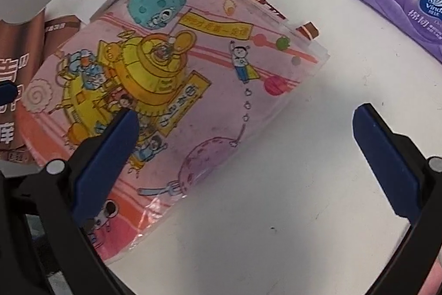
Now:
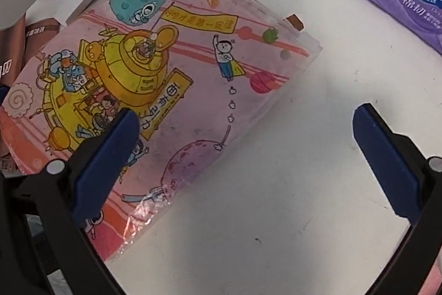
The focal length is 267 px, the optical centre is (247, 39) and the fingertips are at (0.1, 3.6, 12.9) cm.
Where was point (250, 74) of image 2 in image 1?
[264, 78]
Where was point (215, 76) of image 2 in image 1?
[232, 78]
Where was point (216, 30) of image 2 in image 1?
[232, 36]
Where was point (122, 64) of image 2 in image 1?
[140, 66]
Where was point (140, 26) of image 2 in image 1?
[157, 30]
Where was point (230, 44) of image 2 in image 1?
[246, 49]
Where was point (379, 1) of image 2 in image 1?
[386, 13]
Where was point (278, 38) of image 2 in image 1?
[290, 46]
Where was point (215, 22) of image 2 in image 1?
[231, 29]
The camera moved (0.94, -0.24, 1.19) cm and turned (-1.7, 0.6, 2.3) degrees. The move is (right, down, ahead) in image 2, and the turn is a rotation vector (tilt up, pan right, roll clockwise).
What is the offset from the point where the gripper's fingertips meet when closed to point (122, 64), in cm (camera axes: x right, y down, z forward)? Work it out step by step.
In image 1: (140, 66)
Lens distortion: too large to triangulate
Estimated depth: about 13.7 cm
Right of the camera: about -6.9 cm
Down from the camera: about 1.4 cm
Offset = (right, down, depth) - fingertips = (-6.9, 1.4, 13.7) - (0.1, 3.6, 12.9) = (-7.0, -2.2, 0.8) cm
Between the fingers? no
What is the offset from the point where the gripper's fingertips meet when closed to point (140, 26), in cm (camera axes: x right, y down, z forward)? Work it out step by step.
In image 1: (157, 30)
Lens distortion: too large to triangulate
Estimated depth: about 15.0 cm
Right of the camera: about -6.4 cm
Down from the camera: about -0.8 cm
Offset = (right, down, depth) - fingertips = (-6.4, -0.8, 15.0) - (0.1, 3.6, 12.9) = (-6.5, -4.4, 2.1) cm
Between the fingers? no
